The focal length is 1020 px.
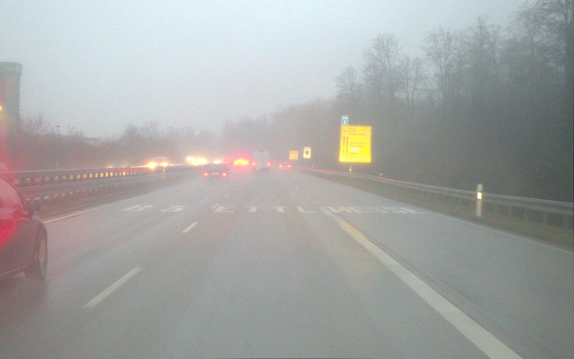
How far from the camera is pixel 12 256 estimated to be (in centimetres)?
1124

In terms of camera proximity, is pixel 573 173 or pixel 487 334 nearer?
pixel 487 334

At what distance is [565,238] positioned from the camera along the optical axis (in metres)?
20.4

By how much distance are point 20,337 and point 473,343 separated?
12.5 feet

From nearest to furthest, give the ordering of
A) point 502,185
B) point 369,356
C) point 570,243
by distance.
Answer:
point 369,356 < point 570,243 < point 502,185

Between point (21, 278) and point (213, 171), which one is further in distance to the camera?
point (213, 171)

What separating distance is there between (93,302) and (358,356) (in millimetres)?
4025

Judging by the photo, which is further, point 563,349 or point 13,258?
point 13,258

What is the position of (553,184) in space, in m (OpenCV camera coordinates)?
(10.42, 0.32, 39.71)

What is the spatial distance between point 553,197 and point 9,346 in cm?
3322

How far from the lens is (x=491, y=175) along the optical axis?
29.8 m

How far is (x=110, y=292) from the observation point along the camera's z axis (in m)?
11.8

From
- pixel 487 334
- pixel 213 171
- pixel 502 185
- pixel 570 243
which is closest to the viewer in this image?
pixel 487 334

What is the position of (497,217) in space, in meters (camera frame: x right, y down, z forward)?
(6.19, 1.21, 29.82)

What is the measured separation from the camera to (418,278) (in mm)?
13413

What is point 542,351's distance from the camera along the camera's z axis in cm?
839

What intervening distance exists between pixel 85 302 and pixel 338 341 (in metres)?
3.48

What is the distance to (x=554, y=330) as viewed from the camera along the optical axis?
9.61 meters

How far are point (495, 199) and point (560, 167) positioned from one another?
1104 cm

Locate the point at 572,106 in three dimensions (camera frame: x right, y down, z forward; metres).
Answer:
(17.30, -4.11, 61.63)

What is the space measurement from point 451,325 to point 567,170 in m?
31.5

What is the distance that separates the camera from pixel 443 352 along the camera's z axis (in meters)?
8.24

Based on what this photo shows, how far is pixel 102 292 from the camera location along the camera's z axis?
11.8m
